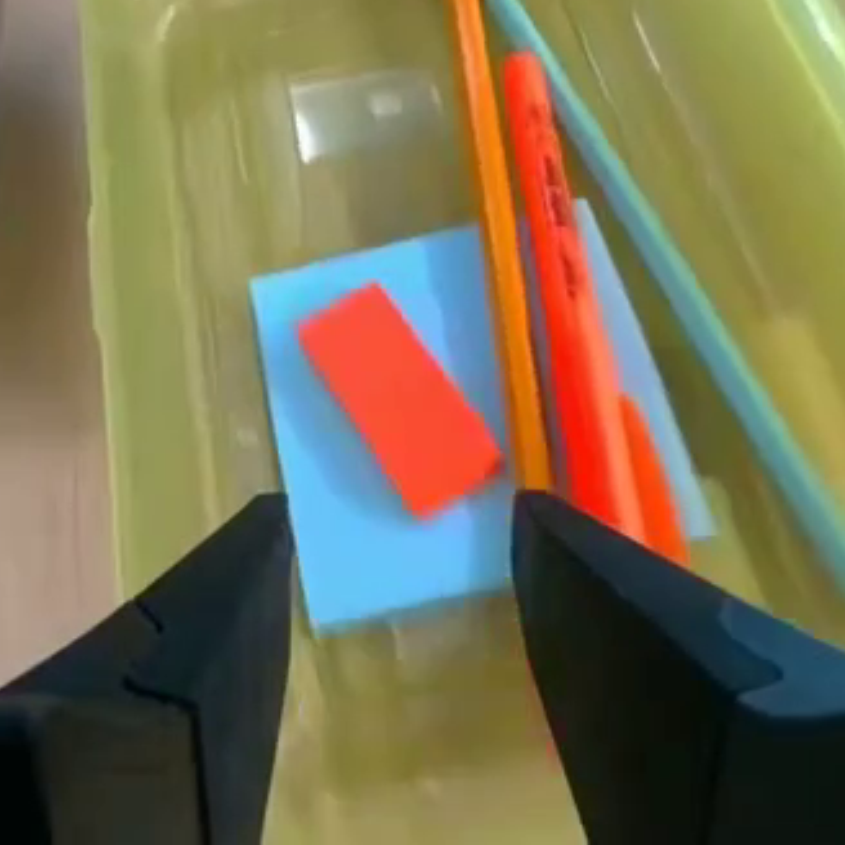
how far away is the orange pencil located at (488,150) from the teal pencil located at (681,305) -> Roughly 5.1 cm.
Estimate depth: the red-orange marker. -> Roughly 15.2 cm.
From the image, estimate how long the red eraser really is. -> Roughly 4.7 cm.
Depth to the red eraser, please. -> Roughly 16.1 cm.
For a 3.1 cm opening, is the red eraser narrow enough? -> Yes.
